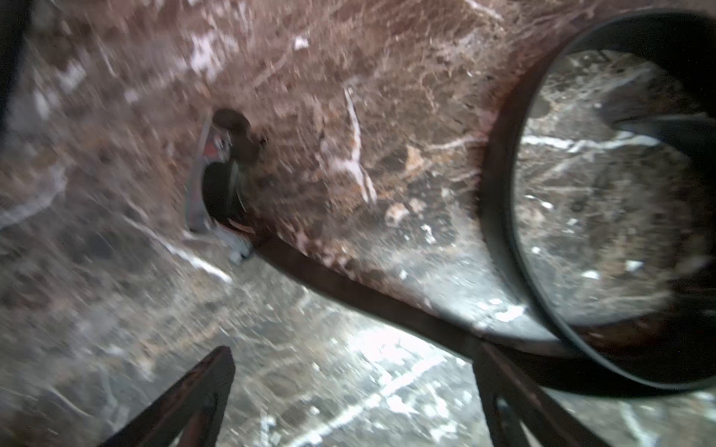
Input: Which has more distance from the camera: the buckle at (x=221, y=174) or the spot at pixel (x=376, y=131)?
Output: That's the spot at pixel (x=376, y=131).
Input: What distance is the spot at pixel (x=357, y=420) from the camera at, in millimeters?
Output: It's roughly 180 mm from the lens.
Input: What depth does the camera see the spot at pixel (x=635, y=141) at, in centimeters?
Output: Maybe 16.3 cm.
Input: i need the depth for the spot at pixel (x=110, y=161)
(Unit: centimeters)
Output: I'd estimate 17.2 cm.
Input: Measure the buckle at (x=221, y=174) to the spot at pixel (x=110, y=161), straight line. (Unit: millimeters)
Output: The distance is about 104 mm.
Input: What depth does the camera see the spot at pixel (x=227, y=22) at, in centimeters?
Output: 16.4 cm or so.
